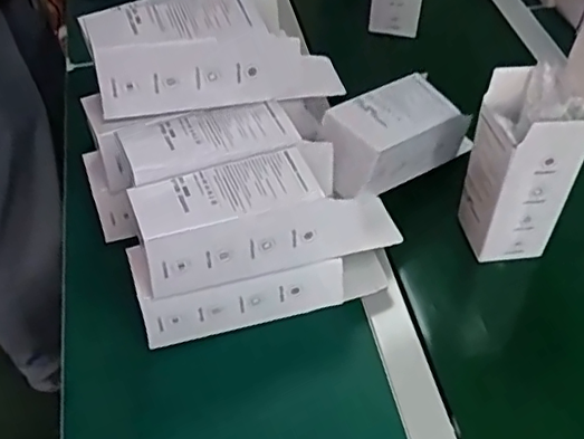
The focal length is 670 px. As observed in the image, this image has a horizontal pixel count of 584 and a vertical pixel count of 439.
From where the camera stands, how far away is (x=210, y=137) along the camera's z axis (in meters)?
0.63

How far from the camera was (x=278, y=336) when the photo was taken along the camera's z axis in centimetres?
66.1

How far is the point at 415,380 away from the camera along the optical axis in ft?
2.47

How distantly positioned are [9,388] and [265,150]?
1.27m

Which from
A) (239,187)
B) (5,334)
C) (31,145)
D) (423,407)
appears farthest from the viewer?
(5,334)

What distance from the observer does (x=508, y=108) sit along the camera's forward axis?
2.062ft

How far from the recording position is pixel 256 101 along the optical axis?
67.0cm

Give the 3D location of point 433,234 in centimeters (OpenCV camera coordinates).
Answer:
(17.3, 1.8, 80.9)

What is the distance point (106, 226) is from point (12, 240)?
48.6 centimetres

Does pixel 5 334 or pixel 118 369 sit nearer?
pixel 118 369

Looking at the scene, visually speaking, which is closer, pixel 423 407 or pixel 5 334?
pixel 423 407

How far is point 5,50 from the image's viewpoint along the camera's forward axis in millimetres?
823

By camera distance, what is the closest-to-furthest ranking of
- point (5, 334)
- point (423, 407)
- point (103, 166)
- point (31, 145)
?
point (103, 166) → point (423, 407) → point (31, 145) → point (5, 334)

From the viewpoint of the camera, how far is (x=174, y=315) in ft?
2.04

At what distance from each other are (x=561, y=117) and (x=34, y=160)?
0.73 meters

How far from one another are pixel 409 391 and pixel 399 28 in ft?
1.69

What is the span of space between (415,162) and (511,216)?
111 millimetres

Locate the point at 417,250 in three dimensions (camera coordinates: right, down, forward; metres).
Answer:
(0.153, 0.038, 0.813)

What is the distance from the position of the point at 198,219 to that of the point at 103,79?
163 millimetres

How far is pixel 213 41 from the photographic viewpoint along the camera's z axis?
2.040 ft

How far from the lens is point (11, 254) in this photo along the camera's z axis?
113.2cm

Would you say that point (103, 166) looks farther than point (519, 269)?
No

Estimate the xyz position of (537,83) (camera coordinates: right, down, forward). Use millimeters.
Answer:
(219, -121, 592)
